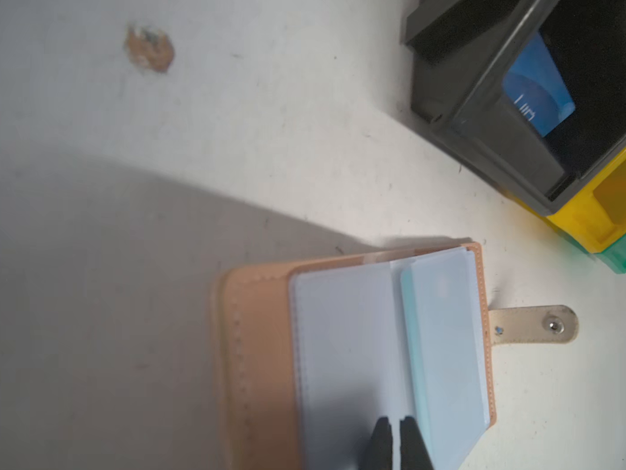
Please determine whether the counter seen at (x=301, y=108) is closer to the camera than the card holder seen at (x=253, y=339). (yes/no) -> No.
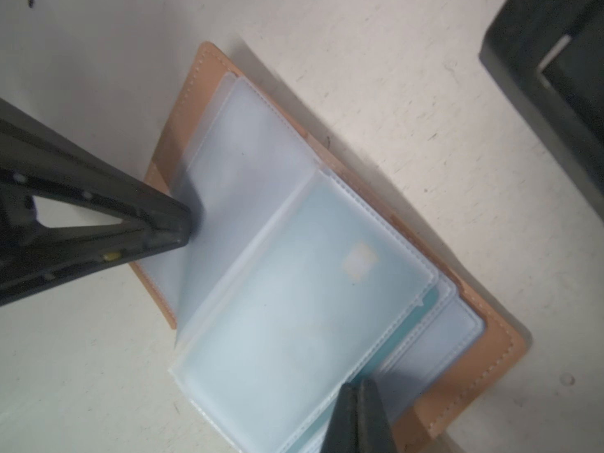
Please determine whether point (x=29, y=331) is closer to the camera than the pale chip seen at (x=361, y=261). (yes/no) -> No.
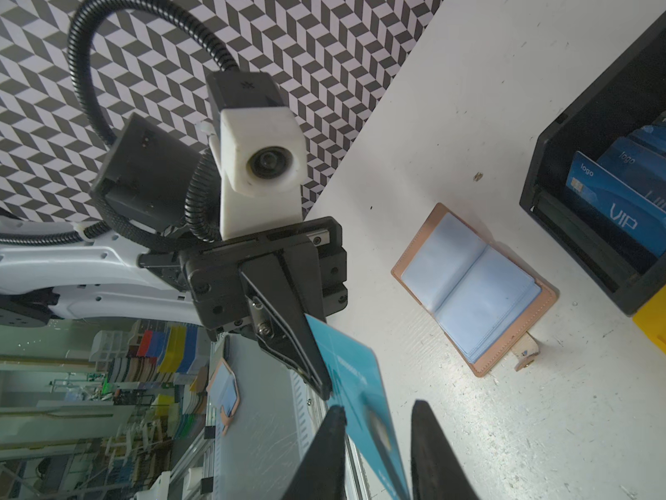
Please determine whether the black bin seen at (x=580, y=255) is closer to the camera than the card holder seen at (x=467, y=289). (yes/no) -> Yes.
